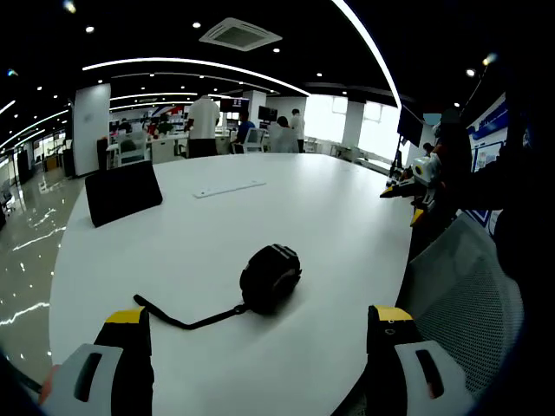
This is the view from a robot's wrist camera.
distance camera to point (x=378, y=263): 35.2 cm
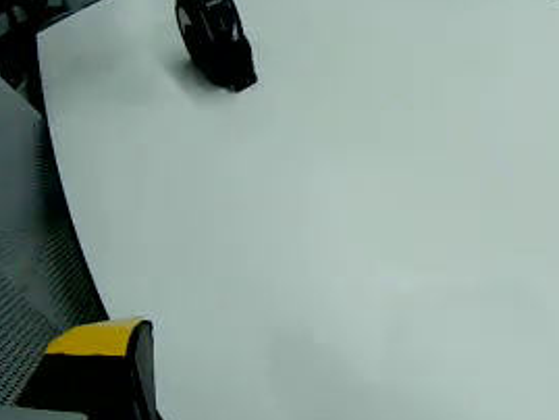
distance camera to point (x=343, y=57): 39.8 cm
